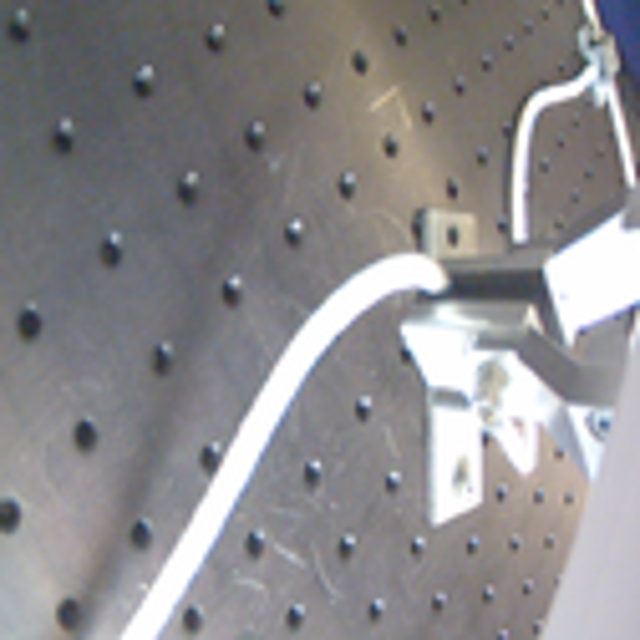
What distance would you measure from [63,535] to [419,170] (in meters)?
0.147

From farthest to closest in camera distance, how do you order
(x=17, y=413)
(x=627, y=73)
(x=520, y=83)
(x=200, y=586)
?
(x=627, y=73)
(x=520, y=83)
(x=200, y=586)
(x=17, y=413)

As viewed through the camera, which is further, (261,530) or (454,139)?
(454,139)

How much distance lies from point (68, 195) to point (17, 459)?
49mm

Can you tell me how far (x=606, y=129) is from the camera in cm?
30.3

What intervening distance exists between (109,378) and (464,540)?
149 millimetres

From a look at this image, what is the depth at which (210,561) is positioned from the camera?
14.1cm

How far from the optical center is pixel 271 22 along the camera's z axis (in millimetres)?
155

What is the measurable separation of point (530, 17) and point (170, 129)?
0.661ft

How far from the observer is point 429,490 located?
19.3cm

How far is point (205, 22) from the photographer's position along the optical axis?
142mm

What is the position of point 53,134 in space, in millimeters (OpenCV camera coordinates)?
(-64, -34, 118)

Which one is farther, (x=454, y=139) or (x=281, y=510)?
(x=454, y=139)

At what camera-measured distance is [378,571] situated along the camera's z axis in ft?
0.585

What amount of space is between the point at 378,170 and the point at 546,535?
16.7 cm

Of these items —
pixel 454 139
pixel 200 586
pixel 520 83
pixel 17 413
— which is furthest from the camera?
pixel 520 83

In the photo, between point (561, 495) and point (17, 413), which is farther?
point (561, 495)

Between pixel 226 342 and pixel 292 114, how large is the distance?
0.056 metres

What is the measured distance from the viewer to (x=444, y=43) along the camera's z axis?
20.4cm

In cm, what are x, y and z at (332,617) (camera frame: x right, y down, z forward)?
(0.4, 7.2, 16.6)

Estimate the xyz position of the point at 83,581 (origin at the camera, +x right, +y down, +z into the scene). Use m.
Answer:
(-0.058, 0.049, 0.120)

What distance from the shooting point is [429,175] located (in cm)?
19.6

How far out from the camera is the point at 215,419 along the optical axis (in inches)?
5.63
